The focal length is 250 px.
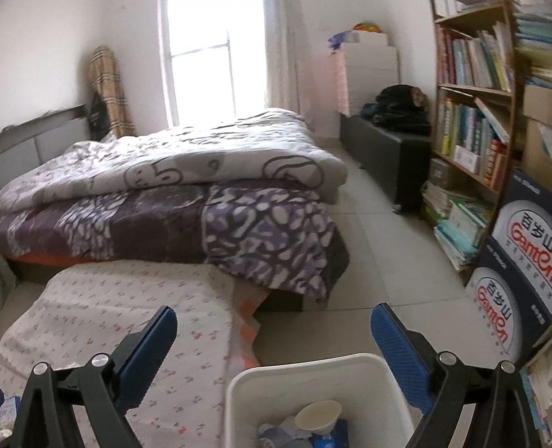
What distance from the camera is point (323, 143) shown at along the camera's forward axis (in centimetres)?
231.6

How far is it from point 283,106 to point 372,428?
7.840 feet

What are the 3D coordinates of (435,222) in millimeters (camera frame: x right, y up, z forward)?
(704, 19, 925)

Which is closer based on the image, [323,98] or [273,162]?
[273,162]

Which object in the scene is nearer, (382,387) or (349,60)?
(382,387)

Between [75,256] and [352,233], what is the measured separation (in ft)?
3.45

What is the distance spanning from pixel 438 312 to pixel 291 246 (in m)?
0.54

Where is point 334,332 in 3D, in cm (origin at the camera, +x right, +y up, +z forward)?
(16.1, -29.4, 61.3)

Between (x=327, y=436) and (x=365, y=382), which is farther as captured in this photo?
(x=327, y=436)

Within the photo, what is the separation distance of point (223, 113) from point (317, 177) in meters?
2.17

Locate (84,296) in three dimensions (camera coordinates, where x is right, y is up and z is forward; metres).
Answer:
(-0.411, -0.146, 0.393)

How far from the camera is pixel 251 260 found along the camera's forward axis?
501mm

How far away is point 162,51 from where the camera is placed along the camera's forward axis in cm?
194.3

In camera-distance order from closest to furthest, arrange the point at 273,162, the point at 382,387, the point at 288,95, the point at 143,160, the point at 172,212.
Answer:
1. the point at 382,387
2. the point at 172,212
3. the point at 273,162
4. the point at 143,160
5. the point at 288,95

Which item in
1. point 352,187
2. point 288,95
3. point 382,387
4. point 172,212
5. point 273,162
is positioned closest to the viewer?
point 382,387

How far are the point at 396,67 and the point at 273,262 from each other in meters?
1.94

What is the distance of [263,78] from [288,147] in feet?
6.49

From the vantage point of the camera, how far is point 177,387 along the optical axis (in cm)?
25.7

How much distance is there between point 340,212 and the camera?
1191 millimetres

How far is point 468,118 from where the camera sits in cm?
65.6

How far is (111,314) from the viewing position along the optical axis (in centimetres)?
35.5

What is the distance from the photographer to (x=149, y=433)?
19.3 cm

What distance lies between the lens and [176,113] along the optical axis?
2.35 meters
